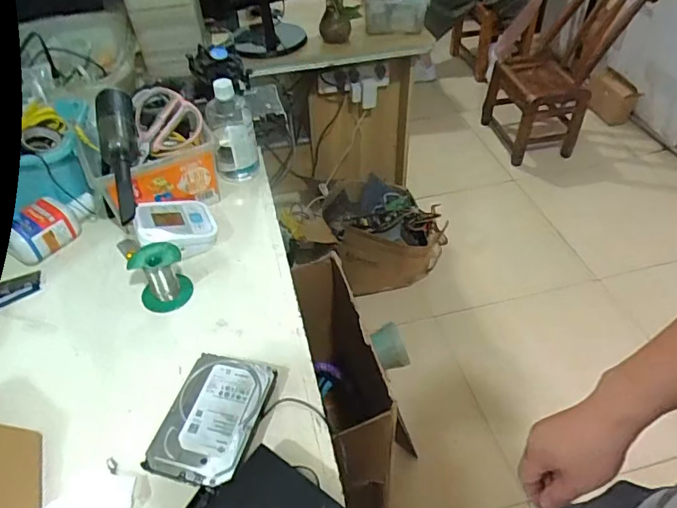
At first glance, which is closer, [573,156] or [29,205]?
[29,205]

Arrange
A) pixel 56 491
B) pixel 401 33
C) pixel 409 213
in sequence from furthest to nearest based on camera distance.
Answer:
1. pixel 409 213
2. pixel 401 33
3. pixel 56 491

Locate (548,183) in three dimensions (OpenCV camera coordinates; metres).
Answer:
(0.884, -0.297, 2.149)

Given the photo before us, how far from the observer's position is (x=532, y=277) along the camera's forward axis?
181.6cm

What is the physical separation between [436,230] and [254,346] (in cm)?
104.7

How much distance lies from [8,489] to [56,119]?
19.33 inches

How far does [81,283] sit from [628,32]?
1926 millimetres

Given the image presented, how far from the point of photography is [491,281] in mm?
1798

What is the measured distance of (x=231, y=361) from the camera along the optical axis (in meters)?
0.607

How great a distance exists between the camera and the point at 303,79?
4.530ft

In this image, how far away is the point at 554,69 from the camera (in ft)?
6.808

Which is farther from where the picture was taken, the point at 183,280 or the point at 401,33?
the point at 401,33

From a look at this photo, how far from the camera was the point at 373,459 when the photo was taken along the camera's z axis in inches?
34.04

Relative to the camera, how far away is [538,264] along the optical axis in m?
1.853

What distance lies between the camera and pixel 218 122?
2.625 ft

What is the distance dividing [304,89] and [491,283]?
3.034 ft

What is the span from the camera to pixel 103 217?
0.784 meters

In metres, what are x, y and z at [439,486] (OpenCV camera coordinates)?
(0.254, 0.585, 1.286)

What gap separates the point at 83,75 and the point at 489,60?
202.4 cm

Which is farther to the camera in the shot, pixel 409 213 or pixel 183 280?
pixel 409 213

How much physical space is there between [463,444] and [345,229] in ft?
2.198

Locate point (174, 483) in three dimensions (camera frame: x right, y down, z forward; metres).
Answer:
(-0.167, 0.233, 0.519)

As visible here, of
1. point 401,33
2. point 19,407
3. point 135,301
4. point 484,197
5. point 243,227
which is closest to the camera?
point 19,407
